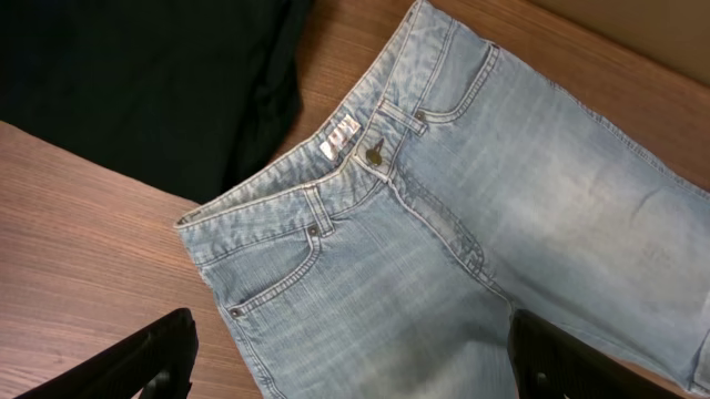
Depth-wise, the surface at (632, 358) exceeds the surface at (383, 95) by 7 cm.
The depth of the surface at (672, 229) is 42 cm.
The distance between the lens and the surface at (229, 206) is 30 cm.
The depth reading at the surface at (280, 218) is 30 cm.
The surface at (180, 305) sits 33 cm from the camera.
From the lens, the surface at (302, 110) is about 35 cm away.
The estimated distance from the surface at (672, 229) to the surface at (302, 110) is 45 cm.
